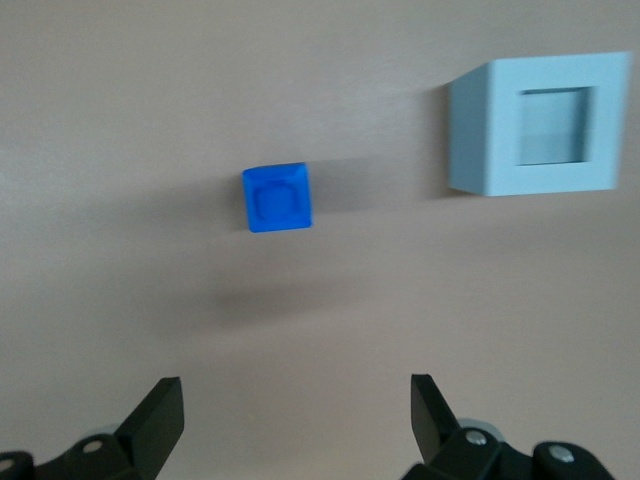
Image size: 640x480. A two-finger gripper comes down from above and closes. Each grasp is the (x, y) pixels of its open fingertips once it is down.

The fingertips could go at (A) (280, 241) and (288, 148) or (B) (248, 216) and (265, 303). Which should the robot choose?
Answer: A

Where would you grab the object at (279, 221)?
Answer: [[236, 201], [323, 191]]

